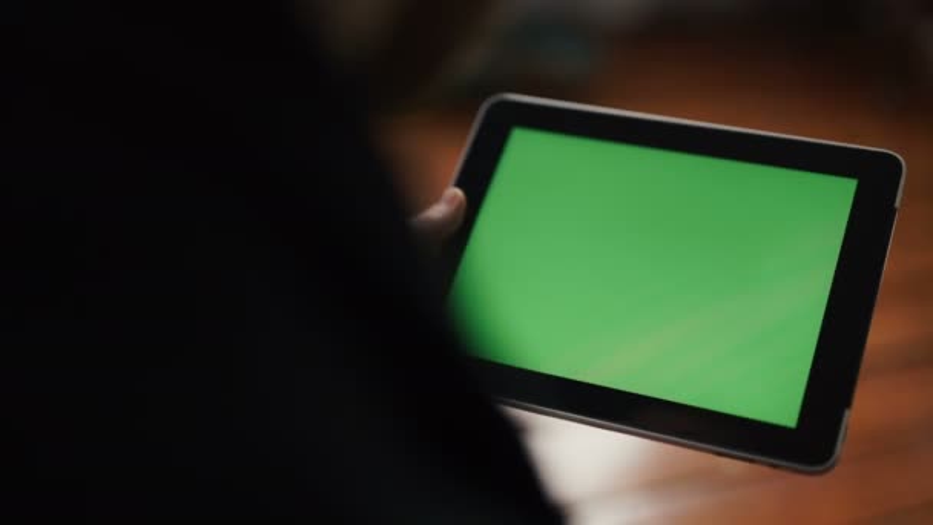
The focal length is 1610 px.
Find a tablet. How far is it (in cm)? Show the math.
Location: (672, 275)
Opposite edges: (465, 224), (866, 326)
Apparent size = √((866 − 465)² + (326 − 224)²) = 414 px
Actual size ≈ 23.4 cm
Distance = focal length × actual size / apparent size = 1610 × 23.4 / 414 = 91.0 cm
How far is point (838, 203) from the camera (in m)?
0.91
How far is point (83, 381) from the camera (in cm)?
54.2
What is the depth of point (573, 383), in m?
0.89
